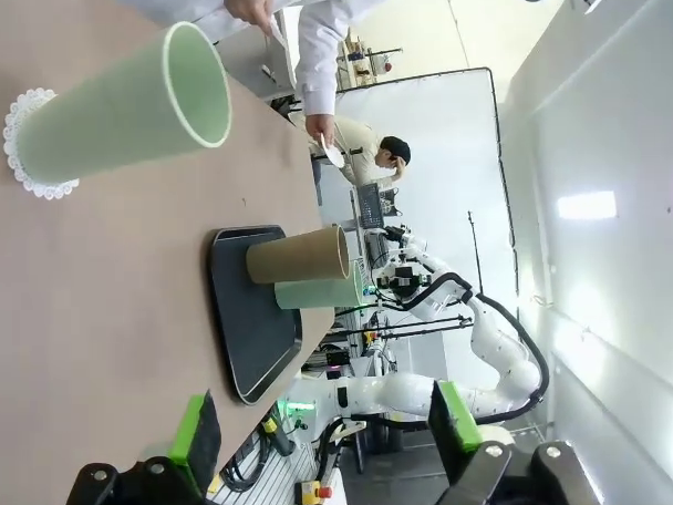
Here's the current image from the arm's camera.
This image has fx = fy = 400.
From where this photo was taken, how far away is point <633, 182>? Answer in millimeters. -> It's 2142 millimeters away.
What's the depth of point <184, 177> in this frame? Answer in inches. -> Somewhere near 19.3 inches.
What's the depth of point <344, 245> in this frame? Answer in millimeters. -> I'd say 654 millimeters.
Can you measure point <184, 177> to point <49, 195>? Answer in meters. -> About 0.234 meters.
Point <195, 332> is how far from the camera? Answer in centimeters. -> Roughly 46.5 centimeters from the viewpoint.
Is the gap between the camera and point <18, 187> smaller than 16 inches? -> yes
